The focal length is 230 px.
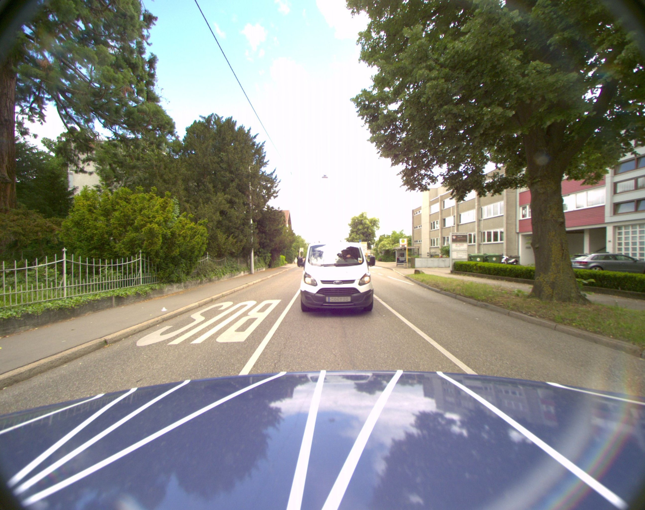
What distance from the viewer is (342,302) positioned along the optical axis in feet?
17.9

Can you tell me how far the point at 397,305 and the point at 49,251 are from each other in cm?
1563

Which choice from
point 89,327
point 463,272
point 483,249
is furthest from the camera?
point 483,249

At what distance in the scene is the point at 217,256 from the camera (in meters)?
13.5

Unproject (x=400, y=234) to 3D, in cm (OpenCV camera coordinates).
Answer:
(1928, -576, 5699)

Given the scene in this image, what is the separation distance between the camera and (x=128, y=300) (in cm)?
696

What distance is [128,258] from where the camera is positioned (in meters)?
7.83

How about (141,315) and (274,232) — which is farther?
(274,232)

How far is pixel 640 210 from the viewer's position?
17267 millimetres

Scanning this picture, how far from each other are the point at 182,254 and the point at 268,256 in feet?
46.7

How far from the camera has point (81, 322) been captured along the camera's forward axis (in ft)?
18.5

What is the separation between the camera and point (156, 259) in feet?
26.5

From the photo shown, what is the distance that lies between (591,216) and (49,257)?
35.6m

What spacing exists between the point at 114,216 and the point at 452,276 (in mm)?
18512

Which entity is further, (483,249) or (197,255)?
(483,249)

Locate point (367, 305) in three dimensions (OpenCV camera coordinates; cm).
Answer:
(111, 119, 568)

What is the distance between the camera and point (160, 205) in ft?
28.7

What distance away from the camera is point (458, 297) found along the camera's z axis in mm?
8321

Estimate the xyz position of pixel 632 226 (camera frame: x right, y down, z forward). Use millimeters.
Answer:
(22293, -2211, 16331)

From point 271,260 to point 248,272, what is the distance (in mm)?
8385

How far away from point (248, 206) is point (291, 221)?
41095mm

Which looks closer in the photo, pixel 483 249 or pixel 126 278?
pixel 126 278

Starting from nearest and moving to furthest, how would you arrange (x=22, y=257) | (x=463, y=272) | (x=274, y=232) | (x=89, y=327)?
(x=89, y=327) → (x=22, y=257) → (x=463, y=272) → (x=274, y=232)
